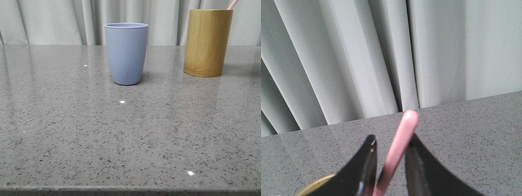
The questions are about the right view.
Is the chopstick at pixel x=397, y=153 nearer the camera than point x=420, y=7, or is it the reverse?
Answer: the chopstick at pixel x=397, y=153
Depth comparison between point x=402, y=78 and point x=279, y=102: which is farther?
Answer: point x=279, y=102
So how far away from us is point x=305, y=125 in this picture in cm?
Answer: 54.3 cm
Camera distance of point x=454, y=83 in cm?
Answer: 48.8 cm
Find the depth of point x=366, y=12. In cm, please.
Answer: 39.6 cm
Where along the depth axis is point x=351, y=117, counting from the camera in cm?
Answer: 53.7 cm
